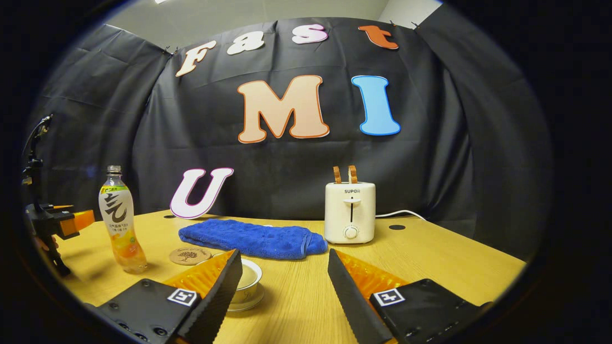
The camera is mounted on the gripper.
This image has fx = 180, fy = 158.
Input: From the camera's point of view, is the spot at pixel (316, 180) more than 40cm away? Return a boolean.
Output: true
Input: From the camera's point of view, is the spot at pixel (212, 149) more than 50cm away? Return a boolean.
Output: true
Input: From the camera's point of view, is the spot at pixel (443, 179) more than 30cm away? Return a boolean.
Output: true
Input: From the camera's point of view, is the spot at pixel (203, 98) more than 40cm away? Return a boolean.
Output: true
